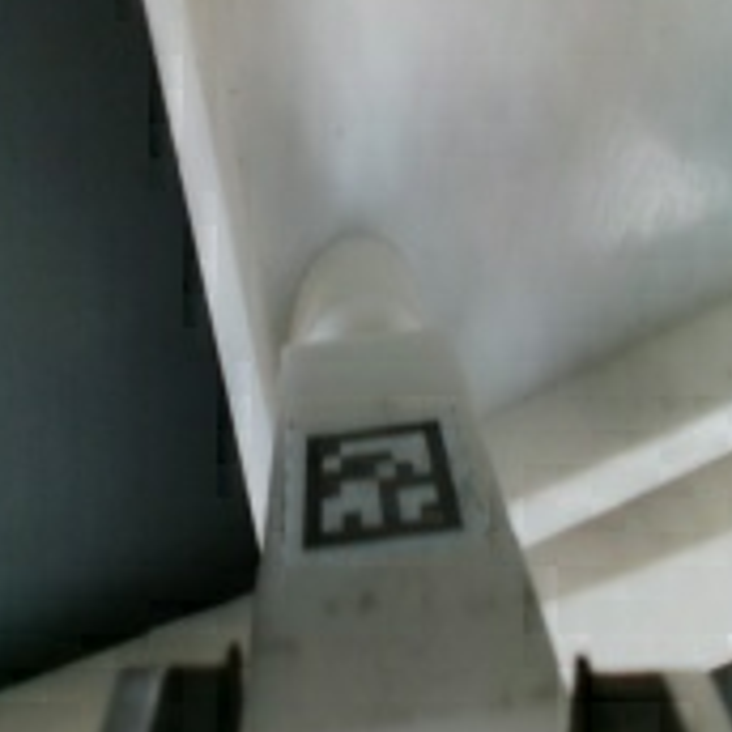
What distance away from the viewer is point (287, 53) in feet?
0.476

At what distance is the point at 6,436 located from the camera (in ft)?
0.524

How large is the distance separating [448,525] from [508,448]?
3.28 inches

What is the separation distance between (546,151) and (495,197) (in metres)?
0.013

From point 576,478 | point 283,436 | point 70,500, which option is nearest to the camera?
point 283,436

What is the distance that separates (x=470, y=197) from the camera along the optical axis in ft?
0.511

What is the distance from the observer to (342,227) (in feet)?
0.507

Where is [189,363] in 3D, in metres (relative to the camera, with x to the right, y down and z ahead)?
(-0.042, 0.000, 0.160)

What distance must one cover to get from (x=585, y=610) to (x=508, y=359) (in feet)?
0.122

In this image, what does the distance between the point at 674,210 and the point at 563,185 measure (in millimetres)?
28

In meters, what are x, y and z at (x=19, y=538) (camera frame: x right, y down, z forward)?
(-0.085, 0.024, 0.166)

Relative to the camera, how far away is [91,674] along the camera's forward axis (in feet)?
0.560

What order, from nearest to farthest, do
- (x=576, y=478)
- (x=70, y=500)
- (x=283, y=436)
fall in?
(x=283, y=436) → (x=576, y=478) → (x=70, y=500)

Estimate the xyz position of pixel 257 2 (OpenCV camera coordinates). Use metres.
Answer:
(-0.023, -0.043, 0.142)

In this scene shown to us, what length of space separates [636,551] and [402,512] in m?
0.093

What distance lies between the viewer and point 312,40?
145 millimetres

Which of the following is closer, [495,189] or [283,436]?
[283,436]

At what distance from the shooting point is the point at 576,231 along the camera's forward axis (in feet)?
0.525

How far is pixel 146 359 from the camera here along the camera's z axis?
0.521ft

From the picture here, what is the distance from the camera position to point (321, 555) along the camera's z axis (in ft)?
0.241

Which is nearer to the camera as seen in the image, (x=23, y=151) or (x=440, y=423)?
(x=440, y=423)

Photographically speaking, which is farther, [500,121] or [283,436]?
[500,121]
